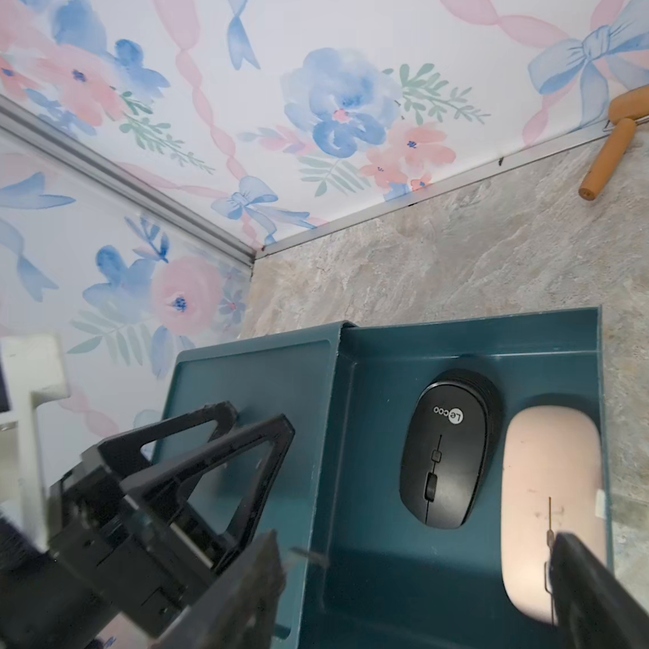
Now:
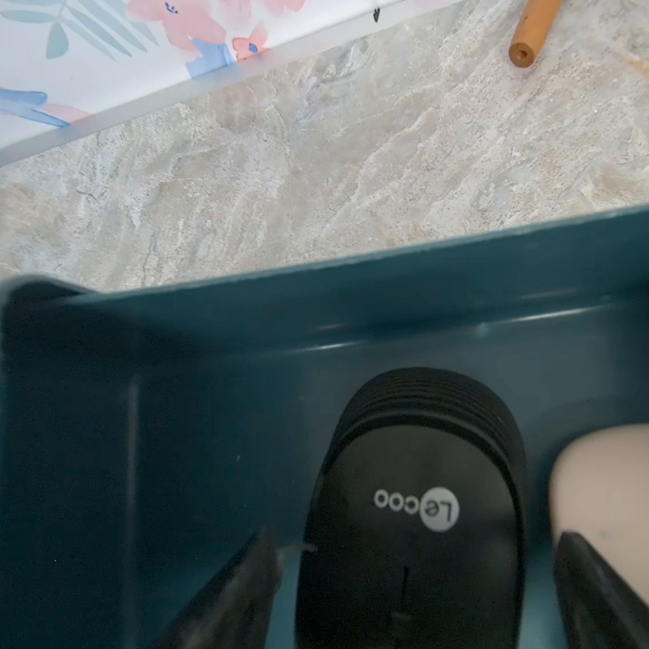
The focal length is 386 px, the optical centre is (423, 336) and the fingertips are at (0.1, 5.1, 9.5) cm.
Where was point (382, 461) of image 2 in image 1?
[437, 397]
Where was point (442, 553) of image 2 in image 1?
[455, 431]
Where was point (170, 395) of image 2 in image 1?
[363, 375]
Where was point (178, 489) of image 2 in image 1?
[362, 413]
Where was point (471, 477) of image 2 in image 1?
[468, 406]
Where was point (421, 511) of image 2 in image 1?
[449, 415]
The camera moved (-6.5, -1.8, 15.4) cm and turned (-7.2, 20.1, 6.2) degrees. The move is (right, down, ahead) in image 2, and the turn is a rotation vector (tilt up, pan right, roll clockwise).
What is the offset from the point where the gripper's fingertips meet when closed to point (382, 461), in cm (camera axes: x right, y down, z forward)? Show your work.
Same point in image 1: (437, 397)
Lens distortion: small
With the camera's turn undone = (437, 397) rotated by (7.2, -20.1, -6.2) degrees = (302, 355)
Shift in y = 355 − 461 = -106 px
Pixels from centre = 355 − 336 = 19 px
Depth = (focal length × move down − pixels from centre × move ahead) / shift = (386 × (-1.8) − 19 × 15.4) / (-106) = (-694.8 − 292.6) / (-106) = -987.4 / (-106) = 9.3 cm
Right of the camera ≈ -1.0 cm
Down from the camera ≈ 2.8 cm
Offset = (right, down, depth) − fingertips = (-1.0, 2.8, 9.3) − (0.1, 5.1, 9.5) = (-1.1, -2.3, -0.2) cm
If I closed now, would that point be between the fingertips? no
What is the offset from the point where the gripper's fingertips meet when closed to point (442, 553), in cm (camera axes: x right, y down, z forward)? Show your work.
Same point in image 1: (455, 431)
Lens distortion: small
With the camera's turn undone = (455, 431) rotated by (7.2, -20.1, -6.2) degrees = (326, 386)
Shift in y = 386 − 553 = -167 px
Pixels from centre = 386 − 336 = 50 px
Depth = (focal length × move down − pixels from centre × move ahead) / shift = (386 × (-1.8) − 50 × 15.4) / (-167) = (-694.8 − 770) / (-167) = -1464.8 / (-167) = 8.8 cm
Right of the camera ≈ 0.4 cm
Down from the camera ≈ 4.6 cm
Offset = (right, down, depth) − fingertips = (0.4, 4.6, 8.8) − (0.1, 5.1, 9.5) = (0.3, -0.5, -0.7) cm
If I closed now, would that point be between the fingertips? yes
